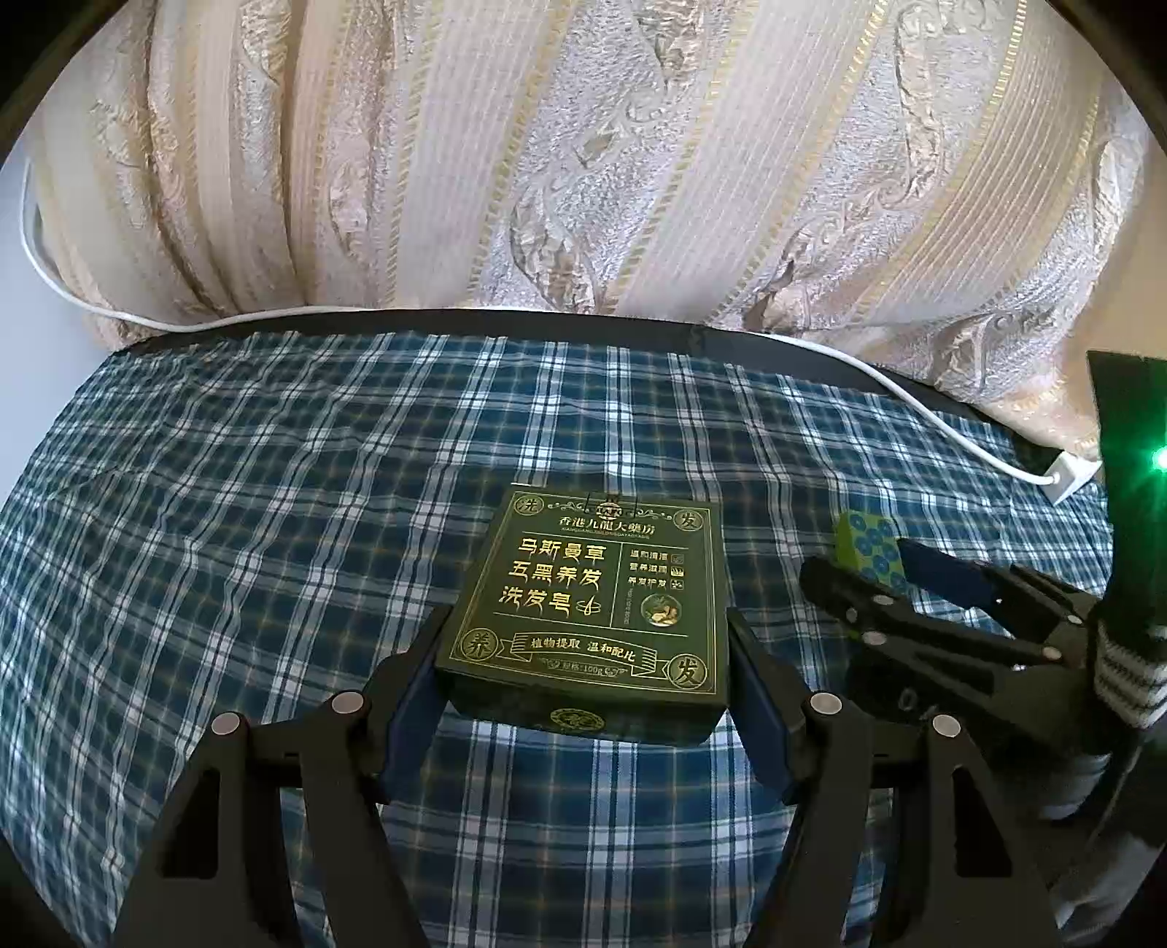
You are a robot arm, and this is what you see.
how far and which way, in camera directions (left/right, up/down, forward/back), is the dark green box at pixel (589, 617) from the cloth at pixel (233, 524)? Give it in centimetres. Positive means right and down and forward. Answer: +16.2, +1.4, -5.8
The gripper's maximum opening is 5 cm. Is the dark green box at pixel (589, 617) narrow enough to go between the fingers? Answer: No.
